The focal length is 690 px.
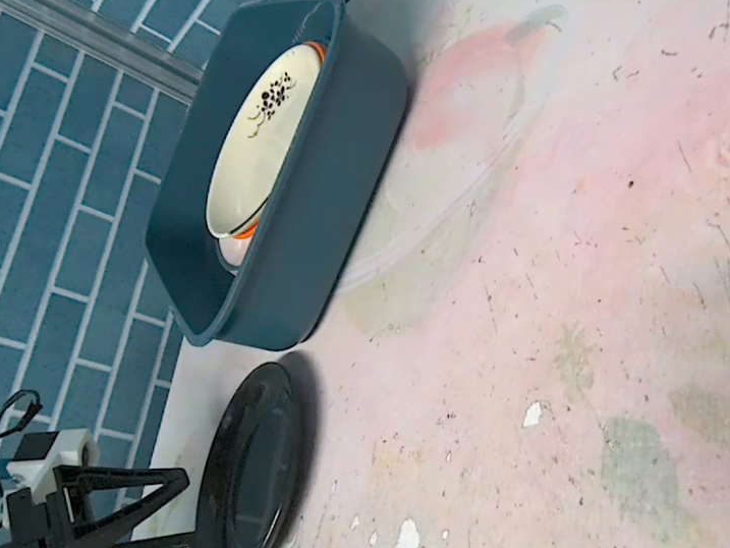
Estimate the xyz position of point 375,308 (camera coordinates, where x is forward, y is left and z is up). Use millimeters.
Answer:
(458, -11, -23)

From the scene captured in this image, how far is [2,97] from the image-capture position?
83.7 cm

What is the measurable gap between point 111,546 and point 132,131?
0.526 meters

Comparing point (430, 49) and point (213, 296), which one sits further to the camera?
point (213, 296)

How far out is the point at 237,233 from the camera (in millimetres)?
539

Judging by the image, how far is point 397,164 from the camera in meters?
0.497

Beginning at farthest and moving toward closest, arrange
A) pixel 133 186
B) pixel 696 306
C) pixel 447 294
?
pixel 133 186 > pixel 447 294 > pixel 696 306

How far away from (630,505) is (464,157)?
0.781 feet

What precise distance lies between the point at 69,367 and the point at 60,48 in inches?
13.35

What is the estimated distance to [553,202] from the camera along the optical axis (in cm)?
33.7

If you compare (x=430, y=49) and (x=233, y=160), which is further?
(x=233, y=160)

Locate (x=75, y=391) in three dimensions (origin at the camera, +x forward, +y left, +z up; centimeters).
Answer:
(80.9, 29.9, -12.3)

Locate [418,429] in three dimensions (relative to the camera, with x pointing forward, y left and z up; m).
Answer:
(0.373, -0.032, -0.081)

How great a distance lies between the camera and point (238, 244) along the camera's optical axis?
1.777 feet

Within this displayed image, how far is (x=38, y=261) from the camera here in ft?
2.690

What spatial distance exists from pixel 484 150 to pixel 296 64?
0.216 metres

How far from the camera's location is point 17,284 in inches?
31.70

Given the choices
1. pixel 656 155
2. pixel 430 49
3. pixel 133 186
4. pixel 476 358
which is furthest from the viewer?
pixel 133 186

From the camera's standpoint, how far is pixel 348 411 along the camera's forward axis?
1.460ft

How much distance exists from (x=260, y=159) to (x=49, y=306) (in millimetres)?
358

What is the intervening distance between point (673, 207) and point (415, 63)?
11.70 inches

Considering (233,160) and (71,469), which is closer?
(71,469)

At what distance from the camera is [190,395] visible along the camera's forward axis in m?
0.730
